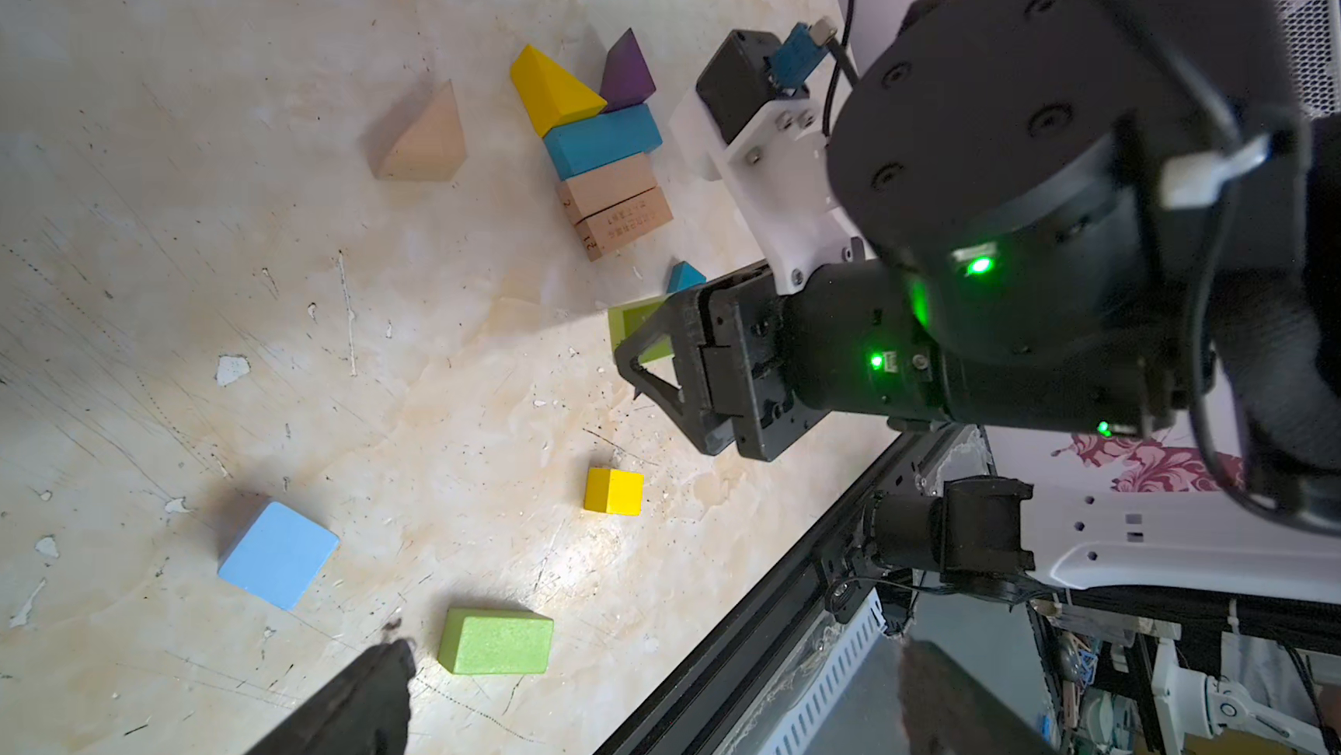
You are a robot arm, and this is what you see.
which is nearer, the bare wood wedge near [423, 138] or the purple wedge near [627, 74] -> The bare wood wedge.
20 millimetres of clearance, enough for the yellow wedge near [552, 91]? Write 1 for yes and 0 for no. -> 0
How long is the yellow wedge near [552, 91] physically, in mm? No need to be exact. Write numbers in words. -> Fifty-one millimetres.
